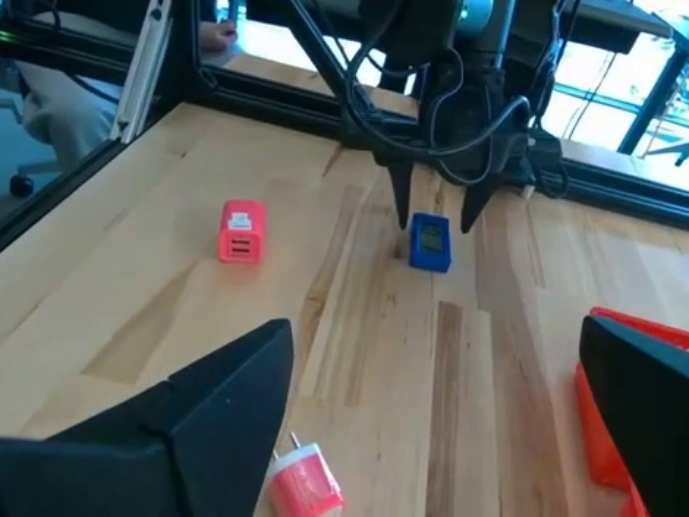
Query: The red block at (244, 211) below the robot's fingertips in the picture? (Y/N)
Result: N
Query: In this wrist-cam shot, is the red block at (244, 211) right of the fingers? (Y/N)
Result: N
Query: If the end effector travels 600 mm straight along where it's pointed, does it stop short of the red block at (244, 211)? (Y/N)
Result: N
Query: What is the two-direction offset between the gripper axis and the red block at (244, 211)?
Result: left: 135 mm, down: 46 mm
